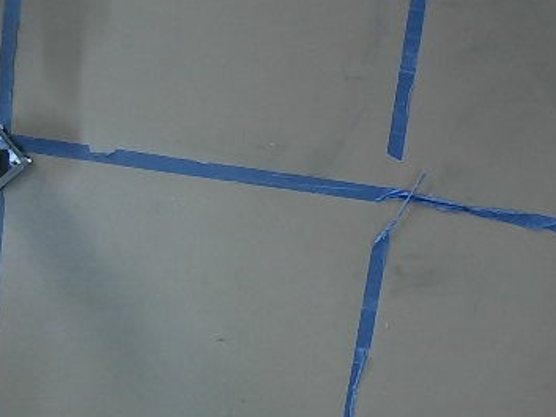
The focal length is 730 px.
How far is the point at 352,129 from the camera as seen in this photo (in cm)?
45.4

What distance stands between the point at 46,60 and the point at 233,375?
22.8 cm

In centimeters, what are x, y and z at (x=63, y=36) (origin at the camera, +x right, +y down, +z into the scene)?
(-12.9, -10.3, 45.6)

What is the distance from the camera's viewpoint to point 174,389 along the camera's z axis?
1.561 ft

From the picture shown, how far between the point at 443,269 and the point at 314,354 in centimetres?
10.0

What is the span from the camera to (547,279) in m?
0.458

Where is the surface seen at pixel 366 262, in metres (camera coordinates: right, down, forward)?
(0.056, 0.034, 0.462)

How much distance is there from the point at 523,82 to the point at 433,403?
0.212m

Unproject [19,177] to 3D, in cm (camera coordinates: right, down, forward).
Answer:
(-16.1, -1.9, 46.6)

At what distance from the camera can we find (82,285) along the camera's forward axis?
47.2 cm

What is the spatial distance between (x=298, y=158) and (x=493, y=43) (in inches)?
5.39

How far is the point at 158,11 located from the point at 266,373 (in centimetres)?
23.5

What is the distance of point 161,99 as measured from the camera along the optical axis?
0.457 m

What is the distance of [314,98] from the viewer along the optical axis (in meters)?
0.453

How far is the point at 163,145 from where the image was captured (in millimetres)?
460

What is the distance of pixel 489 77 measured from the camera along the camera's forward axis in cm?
44.7

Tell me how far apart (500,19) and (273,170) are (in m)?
0.164

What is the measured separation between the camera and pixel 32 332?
0.476 m
